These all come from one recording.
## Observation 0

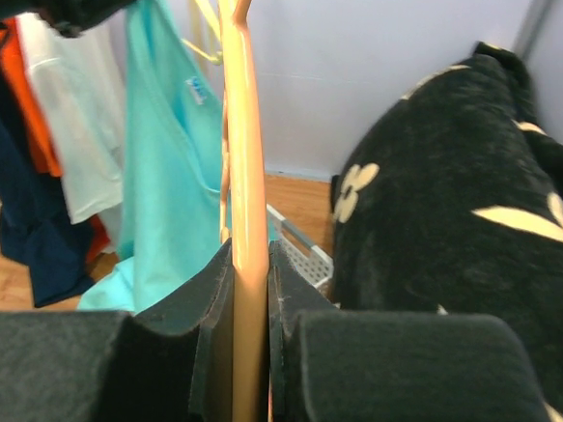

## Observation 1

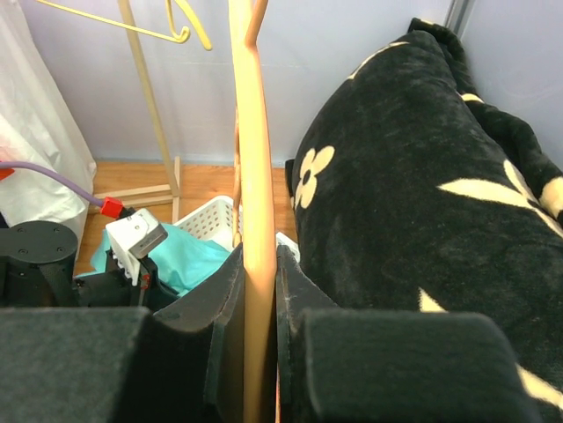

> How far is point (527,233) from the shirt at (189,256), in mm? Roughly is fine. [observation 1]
Around 417 mm, point to point.
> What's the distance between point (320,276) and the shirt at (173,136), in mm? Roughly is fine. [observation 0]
The distance is about 355 mm.
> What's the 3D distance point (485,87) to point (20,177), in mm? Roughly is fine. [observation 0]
My estimate is 659 mm.
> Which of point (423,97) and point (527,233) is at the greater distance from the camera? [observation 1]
Point (423,97) is further.
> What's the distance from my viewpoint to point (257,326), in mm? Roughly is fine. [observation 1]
Roughly 104 mm from the viewpoint.
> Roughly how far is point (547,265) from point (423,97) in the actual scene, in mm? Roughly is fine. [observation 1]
Close to 259 mm.
